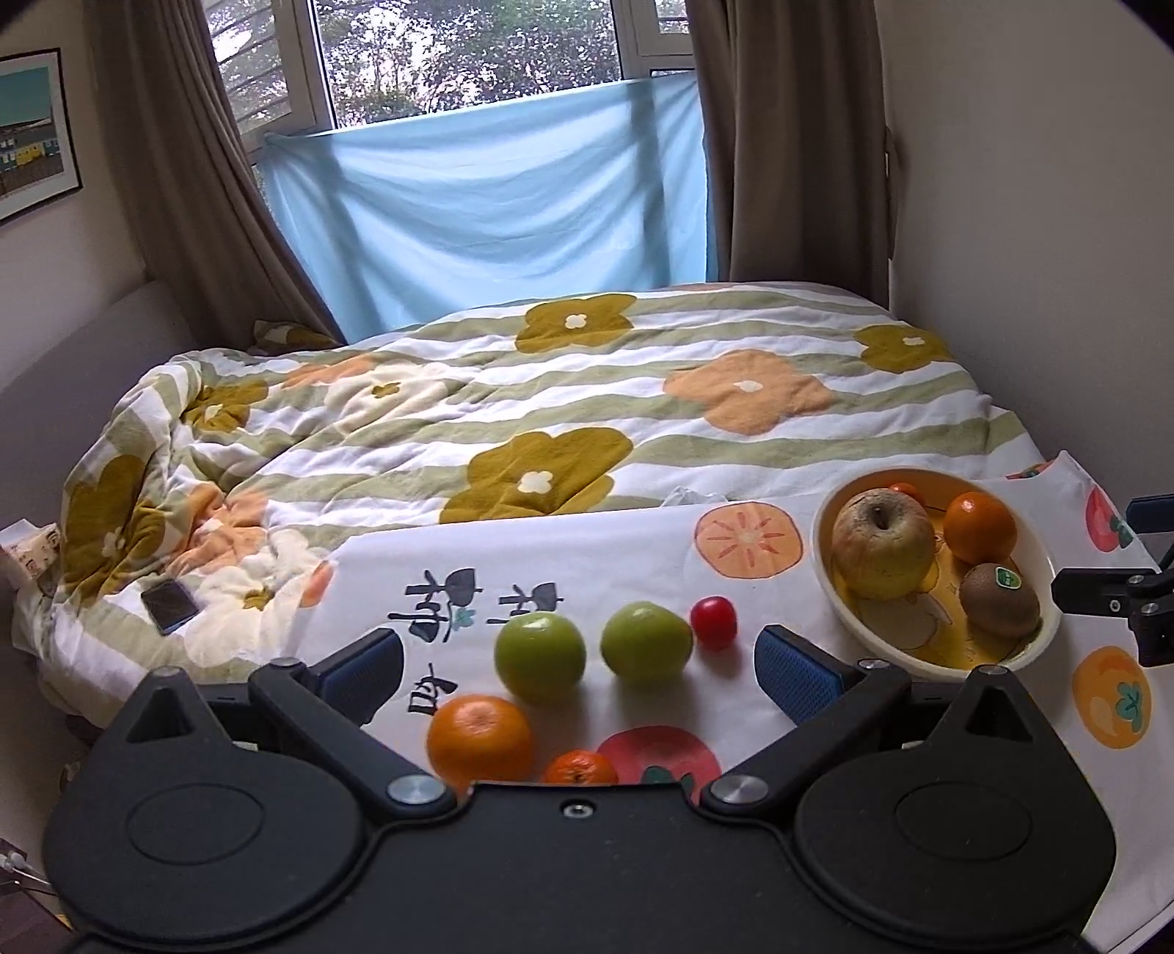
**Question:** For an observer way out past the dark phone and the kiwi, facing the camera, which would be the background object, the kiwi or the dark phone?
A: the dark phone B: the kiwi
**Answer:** B

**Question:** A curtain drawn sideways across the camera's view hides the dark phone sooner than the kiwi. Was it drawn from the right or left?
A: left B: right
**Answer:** A

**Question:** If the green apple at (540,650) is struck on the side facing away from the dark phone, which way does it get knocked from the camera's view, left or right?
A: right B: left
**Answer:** B

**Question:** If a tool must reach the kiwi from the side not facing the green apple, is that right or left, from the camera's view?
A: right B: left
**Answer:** A

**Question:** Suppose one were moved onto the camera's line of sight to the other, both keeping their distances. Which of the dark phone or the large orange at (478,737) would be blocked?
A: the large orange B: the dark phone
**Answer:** B

